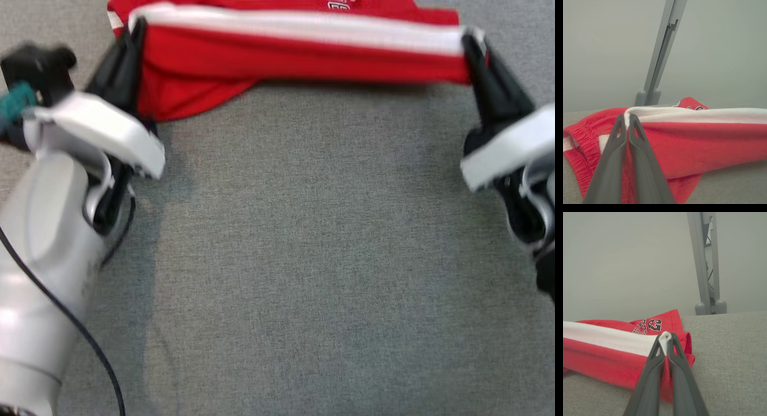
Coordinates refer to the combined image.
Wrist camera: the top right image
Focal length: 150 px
Operator: What depth does the camera see the spot at (735,24) at?
Robot: 25.7 in
Operator: Give me the range from the camera to the spot at (661,73).
Robot: 24.5 in
Operator: Is the camera closer to the spot at (603,59) than to the spot at (696,184)?
Robot: nope
Operator: Which is the more distant of the spot at (564,8) and the spot at (735,169)?
Robot: the spot at (564,8)
Operator: What's the camera depth reading for the spot at (596,74)?
Robot: 18.1 in
